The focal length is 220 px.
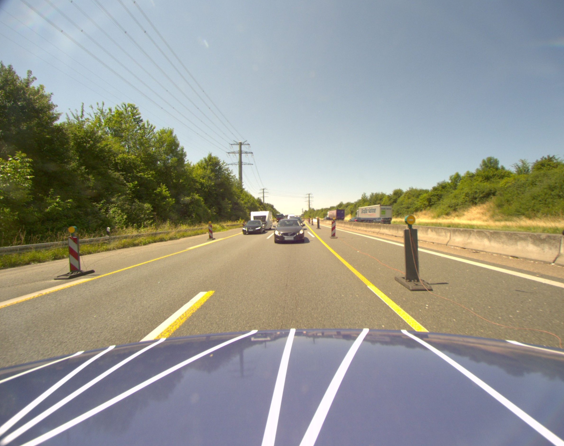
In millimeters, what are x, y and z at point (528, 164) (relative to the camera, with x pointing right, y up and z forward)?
(41334, 9815, 33892)

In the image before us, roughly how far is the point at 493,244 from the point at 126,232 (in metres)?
20.1

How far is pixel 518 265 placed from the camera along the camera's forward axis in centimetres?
617

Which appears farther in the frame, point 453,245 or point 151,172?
point 151,172

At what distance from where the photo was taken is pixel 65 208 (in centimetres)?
1274

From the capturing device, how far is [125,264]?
9.13 meters

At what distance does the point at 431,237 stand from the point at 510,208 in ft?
87.6

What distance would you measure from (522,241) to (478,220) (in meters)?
33.2

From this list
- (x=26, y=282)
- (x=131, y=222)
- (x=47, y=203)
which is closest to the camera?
(x=26, y=282)

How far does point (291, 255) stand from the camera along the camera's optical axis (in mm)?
9243

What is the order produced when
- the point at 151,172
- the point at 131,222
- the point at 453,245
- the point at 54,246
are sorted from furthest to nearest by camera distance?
1. the point at 151,172
2. the point at 131,222
3. the point at 54,246
4. the point at 453,245

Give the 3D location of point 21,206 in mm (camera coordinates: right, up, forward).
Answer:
(-13072, 847, 11627)

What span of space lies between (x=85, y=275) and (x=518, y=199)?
136ft

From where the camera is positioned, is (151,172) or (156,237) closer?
(156,237)

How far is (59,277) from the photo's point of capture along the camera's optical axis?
23.6 ft

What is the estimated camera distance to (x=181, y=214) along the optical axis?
102ft

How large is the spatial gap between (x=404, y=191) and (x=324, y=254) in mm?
68018

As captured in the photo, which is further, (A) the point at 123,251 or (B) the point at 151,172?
(B) the point at 151,172

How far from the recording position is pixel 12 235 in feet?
36.5

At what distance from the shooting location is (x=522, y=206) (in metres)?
25.3

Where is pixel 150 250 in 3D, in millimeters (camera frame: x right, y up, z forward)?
(-7874, -1630, 13528)

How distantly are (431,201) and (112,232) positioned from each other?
5788cm

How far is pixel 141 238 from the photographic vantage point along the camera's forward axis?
15.9 m
